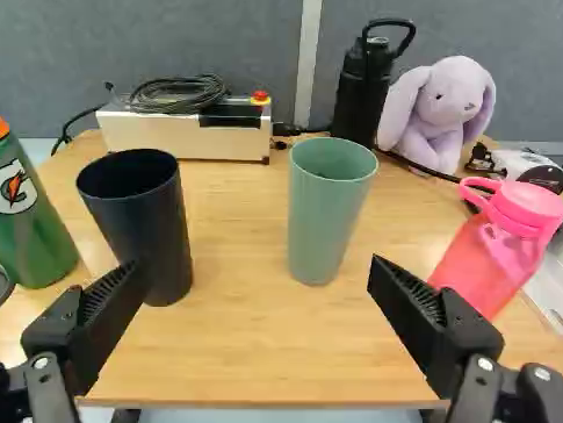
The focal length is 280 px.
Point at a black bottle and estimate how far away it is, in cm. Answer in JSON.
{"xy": [368, 63], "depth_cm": 37.1}
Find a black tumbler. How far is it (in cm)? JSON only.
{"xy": [146, 235], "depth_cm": 25.8}
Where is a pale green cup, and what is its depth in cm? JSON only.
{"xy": [332, 169], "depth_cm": 33.3}
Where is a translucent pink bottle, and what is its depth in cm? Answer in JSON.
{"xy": [497, 250], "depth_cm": 23.4}
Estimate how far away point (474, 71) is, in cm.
47.1
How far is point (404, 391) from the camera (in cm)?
26.3
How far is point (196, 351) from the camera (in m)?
0.290
